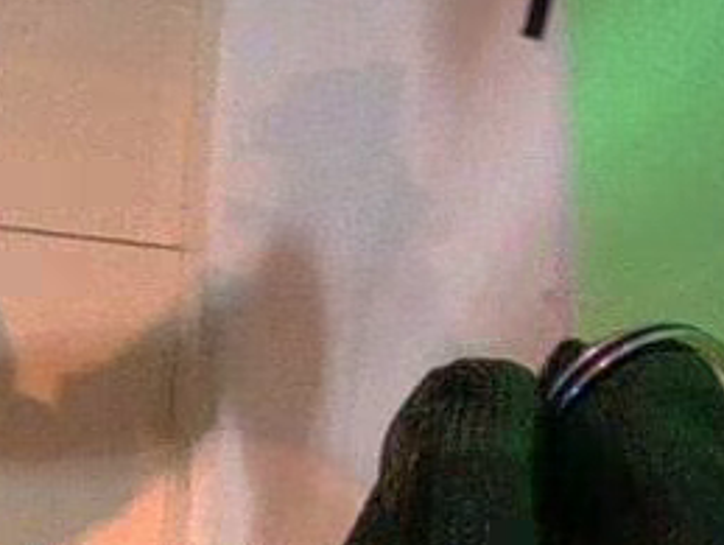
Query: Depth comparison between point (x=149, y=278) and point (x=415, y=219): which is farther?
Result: Point (x=149, y=278).
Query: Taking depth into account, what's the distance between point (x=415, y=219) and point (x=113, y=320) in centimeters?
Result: 37 cm.
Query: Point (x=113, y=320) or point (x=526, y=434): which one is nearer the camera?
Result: Point (x=526, y=434).
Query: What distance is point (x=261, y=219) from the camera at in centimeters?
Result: 72 cm.
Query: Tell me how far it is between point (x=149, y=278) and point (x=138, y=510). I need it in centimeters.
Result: 15 cm.
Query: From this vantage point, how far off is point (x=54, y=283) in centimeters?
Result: 75 cm.
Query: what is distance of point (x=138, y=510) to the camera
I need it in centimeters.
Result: 72 cm.
